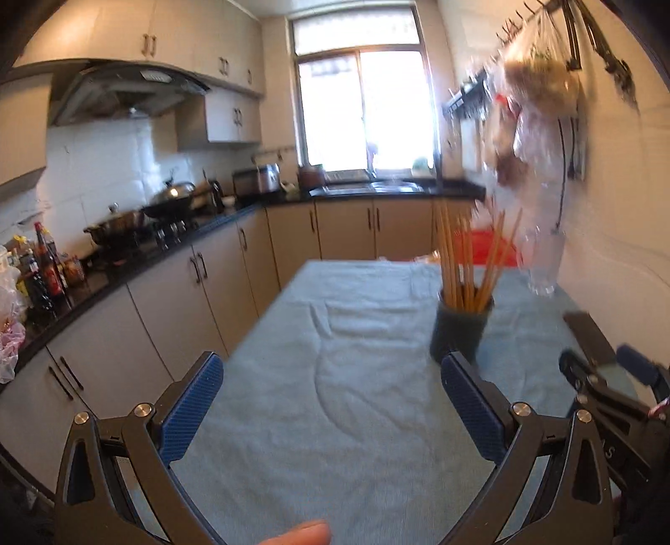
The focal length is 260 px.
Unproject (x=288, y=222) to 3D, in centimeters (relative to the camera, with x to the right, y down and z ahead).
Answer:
(-30.0, -37.6, 167.3)

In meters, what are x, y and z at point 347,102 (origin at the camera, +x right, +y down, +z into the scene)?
(0.116, -1.464, 1.776)

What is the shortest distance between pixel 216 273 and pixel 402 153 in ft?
5.370

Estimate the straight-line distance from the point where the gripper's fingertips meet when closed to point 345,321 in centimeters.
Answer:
33.2

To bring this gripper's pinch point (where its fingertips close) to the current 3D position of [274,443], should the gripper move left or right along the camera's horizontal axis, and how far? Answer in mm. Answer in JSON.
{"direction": "left", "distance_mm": 67}

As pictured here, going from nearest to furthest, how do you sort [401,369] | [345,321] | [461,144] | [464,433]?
[464,433] < [401,369] < [345,321] < [461,144]

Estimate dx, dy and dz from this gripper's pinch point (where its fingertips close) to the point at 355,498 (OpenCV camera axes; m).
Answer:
(0.022, 0.176, 0.050)

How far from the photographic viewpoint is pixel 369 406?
0.289 metres

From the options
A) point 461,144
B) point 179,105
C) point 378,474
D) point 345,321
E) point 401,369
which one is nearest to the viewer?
point 378,474

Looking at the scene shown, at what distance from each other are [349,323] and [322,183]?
1.673 m

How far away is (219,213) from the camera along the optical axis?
143.8cm

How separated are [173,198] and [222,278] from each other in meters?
0.501

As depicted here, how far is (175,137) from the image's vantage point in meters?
1.327

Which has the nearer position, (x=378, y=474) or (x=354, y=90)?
(x=378, y=474)

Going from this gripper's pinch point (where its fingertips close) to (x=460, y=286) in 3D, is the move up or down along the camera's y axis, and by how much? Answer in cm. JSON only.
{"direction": "up", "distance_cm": 2.4}

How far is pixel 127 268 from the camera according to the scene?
69.8 cm

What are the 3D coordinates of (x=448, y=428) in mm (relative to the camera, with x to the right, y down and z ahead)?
(134, 173, 241)

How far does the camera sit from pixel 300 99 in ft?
5.954

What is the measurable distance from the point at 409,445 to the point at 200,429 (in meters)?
0.252

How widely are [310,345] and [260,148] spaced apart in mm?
2110

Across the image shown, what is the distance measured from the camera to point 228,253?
1294 millimetres

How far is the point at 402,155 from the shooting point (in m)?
1.851

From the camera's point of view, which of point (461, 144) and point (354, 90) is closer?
point (461, 144)

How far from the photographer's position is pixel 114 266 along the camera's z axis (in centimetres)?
71.3

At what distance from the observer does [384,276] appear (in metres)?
0.610

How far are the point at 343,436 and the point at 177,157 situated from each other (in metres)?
1.882
